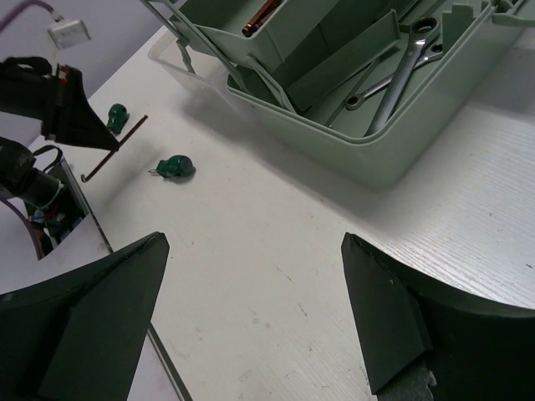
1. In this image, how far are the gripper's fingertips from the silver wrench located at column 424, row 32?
Around 40.9 centimetres.
